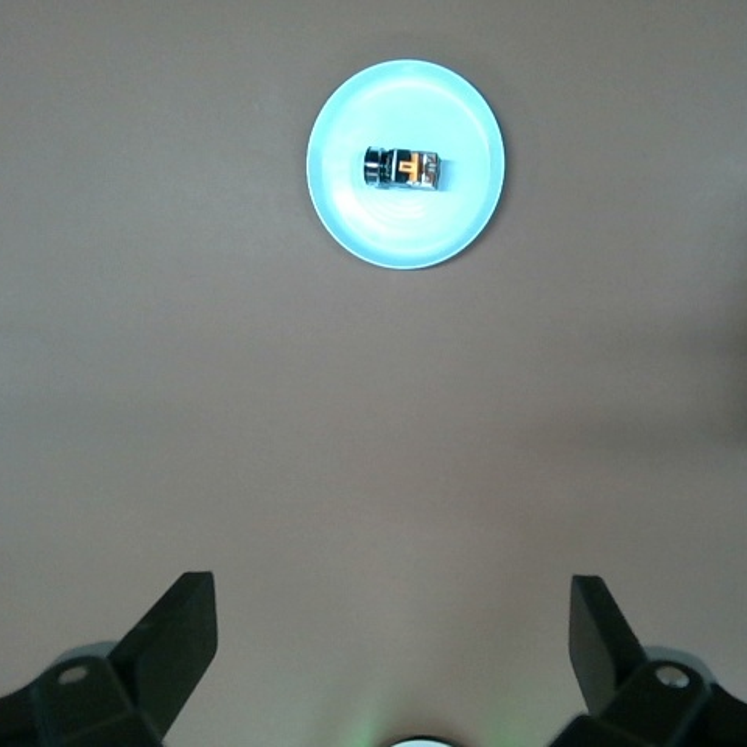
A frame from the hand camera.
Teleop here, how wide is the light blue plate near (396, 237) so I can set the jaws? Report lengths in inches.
Roughly 7.3 inches.
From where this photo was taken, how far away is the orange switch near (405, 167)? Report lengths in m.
Approximately 0.540 metres.
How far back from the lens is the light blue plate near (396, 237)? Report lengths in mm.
I'd estimate 583 millimetres.
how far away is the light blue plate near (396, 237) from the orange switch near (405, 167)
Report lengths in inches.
It's about 2.7 inches.
